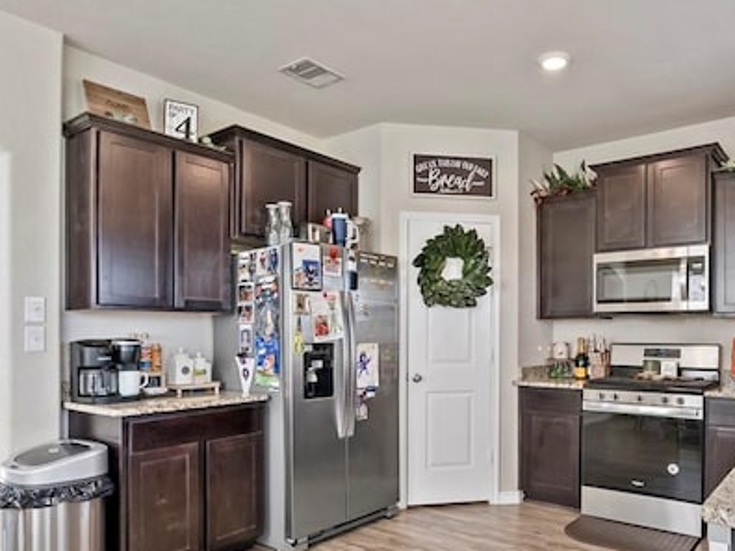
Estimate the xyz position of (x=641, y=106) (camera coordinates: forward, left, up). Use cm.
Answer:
(384, -186, 114)

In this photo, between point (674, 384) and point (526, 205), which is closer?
point (674, 384)

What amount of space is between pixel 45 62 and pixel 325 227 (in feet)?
5.41

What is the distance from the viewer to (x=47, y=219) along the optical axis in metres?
3.25

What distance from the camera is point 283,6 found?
2916mm

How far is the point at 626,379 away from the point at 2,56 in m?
4.06

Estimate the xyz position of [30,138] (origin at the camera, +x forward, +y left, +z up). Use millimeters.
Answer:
(3225, 1641, 665)

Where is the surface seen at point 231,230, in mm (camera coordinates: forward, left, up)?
(3767, 815, 261)

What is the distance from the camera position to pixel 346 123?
14.7 ft

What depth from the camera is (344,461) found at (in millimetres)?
3648

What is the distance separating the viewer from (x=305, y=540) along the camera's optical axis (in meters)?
3.40

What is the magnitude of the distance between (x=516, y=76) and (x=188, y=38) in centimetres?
182

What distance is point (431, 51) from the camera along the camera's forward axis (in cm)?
325

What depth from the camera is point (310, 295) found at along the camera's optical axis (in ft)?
11.6

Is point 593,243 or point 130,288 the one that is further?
point 593,243

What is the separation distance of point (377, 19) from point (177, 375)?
87.8 inches

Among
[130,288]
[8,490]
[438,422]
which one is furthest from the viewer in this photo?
[438,422]

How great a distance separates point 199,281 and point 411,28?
183 cm

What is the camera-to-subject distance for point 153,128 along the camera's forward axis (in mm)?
3785

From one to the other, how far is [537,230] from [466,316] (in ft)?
3.18

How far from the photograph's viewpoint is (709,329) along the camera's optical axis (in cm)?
393

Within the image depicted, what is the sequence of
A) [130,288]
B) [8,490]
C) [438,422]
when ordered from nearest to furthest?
1. [8,490]
2. [130,288]
3. [438,422]

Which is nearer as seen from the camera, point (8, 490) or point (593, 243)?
point (8, 490)
